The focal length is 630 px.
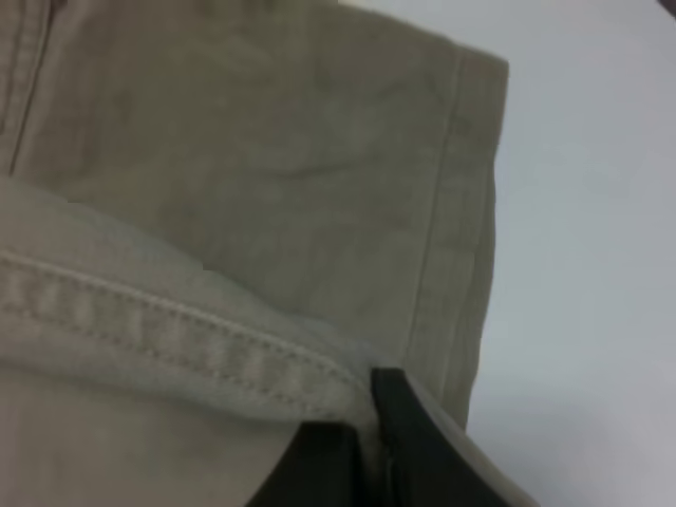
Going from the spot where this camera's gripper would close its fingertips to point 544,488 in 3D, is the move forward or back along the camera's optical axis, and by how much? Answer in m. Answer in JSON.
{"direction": "forward", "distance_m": 0.164}

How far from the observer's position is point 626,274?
0.292 m

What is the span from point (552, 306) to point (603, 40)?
0.390ft

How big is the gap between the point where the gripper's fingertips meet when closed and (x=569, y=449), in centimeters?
20.0

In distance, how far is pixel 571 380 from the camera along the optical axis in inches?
11.26

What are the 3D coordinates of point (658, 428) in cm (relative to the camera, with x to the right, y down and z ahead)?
(4.9, 2.6, 9.7)

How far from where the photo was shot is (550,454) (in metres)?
0.284

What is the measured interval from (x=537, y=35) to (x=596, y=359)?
0.145 m

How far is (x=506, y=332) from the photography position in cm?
27.4

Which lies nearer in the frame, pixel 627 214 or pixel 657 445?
pixel 657 445

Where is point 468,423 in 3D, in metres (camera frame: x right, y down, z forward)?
(0.056, 0.070, 0.272)

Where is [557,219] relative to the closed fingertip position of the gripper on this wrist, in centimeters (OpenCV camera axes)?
(9.2, -4.7, 15.9)

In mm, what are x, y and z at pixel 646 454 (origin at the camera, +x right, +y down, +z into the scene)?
(48, 31, 100)

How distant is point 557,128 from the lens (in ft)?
0.908

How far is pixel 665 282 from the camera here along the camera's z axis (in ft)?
0.984

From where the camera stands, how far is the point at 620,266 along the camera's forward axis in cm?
29.1

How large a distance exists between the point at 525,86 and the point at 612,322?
113 millimetres

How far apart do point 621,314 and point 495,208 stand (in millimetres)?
79

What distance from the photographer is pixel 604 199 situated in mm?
286

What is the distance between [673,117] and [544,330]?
11.7 centimetres

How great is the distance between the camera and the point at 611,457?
110 millimetres

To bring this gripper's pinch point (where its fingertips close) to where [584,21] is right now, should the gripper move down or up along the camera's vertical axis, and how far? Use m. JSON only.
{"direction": "up", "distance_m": 0.133}

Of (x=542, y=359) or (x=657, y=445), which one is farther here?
(x=542, y=359)

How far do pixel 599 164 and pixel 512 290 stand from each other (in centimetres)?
7.0
